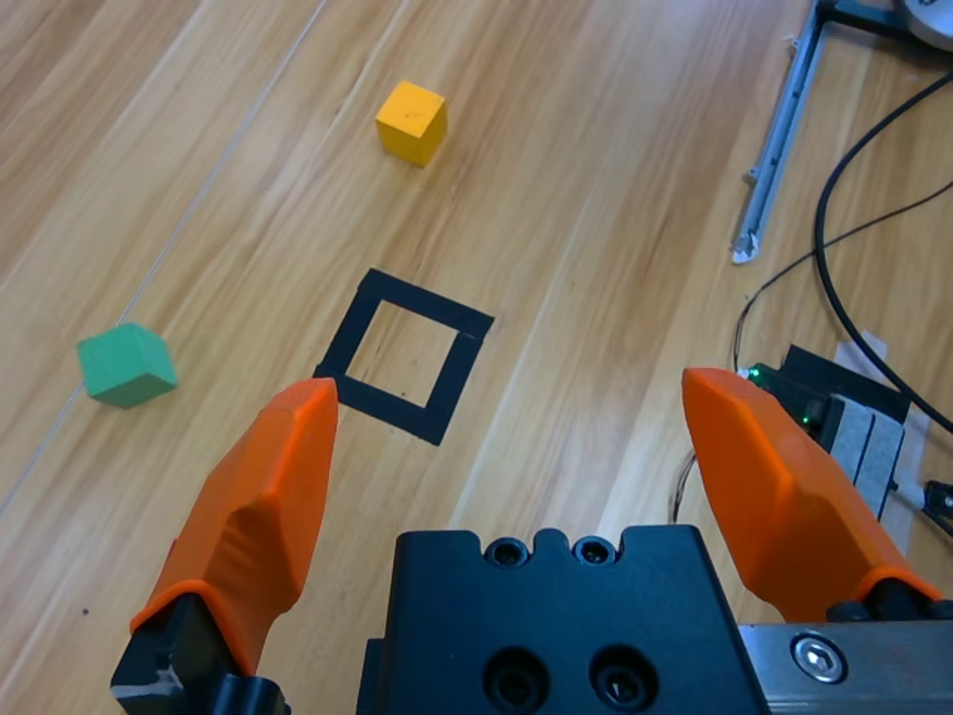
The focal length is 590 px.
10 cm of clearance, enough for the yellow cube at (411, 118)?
Yes.

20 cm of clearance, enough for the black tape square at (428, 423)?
Yes.

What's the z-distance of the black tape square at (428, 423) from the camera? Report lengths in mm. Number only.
408

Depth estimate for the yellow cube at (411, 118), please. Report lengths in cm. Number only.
43.3

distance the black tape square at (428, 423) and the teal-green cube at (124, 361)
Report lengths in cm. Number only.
20.5

